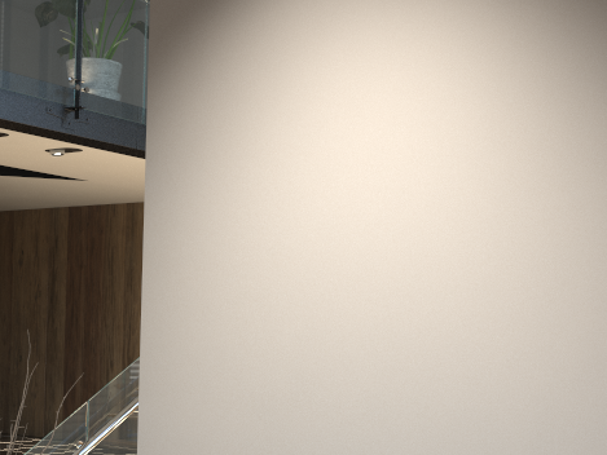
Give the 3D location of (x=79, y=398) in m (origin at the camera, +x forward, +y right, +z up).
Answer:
(12.83, -2.55, -1.94)

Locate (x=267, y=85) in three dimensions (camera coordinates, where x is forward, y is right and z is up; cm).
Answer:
(235, -7, 28)

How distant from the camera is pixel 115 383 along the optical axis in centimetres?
626

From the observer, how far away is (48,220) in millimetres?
13358

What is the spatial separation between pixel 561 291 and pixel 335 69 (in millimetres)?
631

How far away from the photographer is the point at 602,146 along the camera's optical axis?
1.95 meters

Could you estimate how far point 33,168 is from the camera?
10.2 m

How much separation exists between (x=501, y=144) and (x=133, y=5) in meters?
7.21

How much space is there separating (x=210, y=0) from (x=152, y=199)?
436 mm

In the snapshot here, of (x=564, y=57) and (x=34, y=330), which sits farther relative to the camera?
(x=34, y=330)

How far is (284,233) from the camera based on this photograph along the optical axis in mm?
2291

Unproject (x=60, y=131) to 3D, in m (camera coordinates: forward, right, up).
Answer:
(8.27, -1.75, 0.69)

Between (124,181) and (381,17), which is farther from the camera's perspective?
(124,181)

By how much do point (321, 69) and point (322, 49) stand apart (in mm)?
38

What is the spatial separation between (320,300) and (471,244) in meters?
0.33

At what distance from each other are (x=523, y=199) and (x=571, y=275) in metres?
0.16

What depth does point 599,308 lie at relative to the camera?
193cm

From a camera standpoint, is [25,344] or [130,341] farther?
[25,344]

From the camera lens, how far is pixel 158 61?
2.52m

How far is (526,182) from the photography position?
2.02 metres

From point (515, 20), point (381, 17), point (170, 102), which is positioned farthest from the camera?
point (170, 102)

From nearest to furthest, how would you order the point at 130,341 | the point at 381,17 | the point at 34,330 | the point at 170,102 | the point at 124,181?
the point at 381,17, the point at 170,102, the point at 124,181, the point at 130,341, the point at 34,330

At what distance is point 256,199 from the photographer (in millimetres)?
2337
